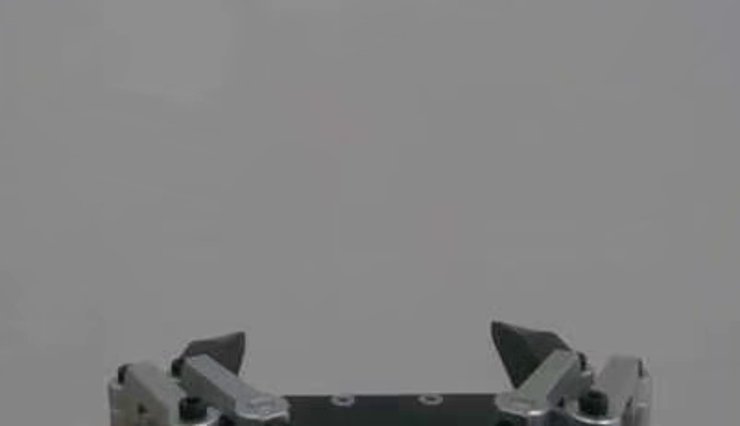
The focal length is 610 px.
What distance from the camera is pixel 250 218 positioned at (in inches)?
16.91

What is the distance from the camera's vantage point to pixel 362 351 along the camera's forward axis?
0.449 metres

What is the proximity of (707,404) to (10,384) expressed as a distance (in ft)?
1.698

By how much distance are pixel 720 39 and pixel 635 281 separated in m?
0.187

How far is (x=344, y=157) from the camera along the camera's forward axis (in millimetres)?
432

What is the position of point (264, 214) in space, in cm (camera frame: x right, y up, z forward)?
(-7.5, -0.1, 43.1)

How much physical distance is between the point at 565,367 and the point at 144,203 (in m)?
0.325

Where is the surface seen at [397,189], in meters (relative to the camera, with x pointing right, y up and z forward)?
(0.019, 0.017, 0.440)

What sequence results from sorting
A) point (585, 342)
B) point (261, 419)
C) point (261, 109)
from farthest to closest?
point (585, 342) > point (261, 109) > point (261, 419)

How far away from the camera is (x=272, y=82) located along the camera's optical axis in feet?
1.370

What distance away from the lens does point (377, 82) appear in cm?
42.7

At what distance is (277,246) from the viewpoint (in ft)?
1.424

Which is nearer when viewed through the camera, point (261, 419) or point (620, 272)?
point (261, 419)

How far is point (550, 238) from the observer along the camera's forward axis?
0.456m

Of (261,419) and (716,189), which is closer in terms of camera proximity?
(261,419)

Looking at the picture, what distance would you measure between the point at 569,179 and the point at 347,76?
17.8cm

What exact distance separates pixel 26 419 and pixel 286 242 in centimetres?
22.5

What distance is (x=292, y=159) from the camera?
42.8 cm

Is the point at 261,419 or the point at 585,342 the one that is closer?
the point at 261,419

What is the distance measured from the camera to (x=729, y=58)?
1.486ft

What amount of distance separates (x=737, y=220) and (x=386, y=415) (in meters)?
0.416

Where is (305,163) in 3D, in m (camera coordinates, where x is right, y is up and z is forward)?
(-0.046, 0.035, 0.429)

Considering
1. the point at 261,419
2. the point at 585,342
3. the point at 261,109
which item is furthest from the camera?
the point at 585,342
